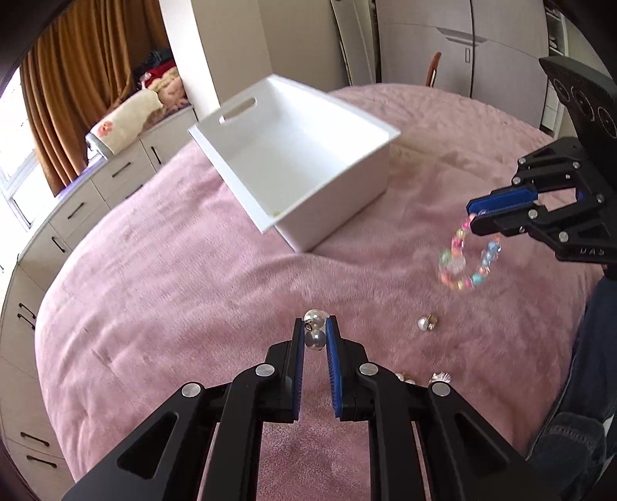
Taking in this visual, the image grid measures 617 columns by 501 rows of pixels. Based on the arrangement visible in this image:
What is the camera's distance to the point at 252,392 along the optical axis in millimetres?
66

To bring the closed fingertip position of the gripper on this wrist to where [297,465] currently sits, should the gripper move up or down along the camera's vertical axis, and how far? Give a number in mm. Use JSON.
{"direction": "down", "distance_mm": 132}

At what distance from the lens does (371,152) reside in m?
0.21

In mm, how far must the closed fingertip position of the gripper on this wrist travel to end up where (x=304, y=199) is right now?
121

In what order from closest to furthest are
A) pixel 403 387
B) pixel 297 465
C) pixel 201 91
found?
pixel 403 387 < pixel 297 465 < pixel 201 91

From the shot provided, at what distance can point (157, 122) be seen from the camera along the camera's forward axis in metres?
0.92

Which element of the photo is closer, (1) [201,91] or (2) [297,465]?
(2) [297,465]

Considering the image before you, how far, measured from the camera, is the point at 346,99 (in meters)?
0.68

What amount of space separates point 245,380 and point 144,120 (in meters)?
1.40

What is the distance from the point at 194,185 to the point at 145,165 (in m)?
1.04

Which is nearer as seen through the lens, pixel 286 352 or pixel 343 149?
pixel 286 352

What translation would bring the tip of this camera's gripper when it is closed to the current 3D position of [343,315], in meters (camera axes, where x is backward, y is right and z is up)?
(-0.096, 0.032, -0.014)

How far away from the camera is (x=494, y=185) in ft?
0.98

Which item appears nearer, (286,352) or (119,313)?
(286,352)

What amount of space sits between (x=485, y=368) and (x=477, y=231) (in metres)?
0.14

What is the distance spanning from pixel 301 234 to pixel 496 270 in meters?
0.23

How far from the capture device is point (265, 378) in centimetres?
7.4

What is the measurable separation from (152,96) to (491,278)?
1.52 m

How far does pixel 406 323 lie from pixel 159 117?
57.40 inches

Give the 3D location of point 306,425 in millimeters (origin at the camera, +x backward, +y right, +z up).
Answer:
(-169, -3, -135)

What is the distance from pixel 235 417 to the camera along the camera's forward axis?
5.5 cm

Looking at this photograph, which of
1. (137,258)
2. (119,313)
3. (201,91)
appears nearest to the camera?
(119,313)

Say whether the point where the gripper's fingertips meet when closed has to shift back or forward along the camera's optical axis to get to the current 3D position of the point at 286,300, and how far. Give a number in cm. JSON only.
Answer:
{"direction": "forward", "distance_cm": 11.1}

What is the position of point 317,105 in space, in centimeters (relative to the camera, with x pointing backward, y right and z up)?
(-28.1, 0.9, 22.9)

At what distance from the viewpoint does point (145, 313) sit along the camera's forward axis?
9.47 inches

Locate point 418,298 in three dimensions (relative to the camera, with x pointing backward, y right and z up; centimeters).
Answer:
(-22.6, 11.2, -3.3)

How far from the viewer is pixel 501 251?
21.8 centimetres
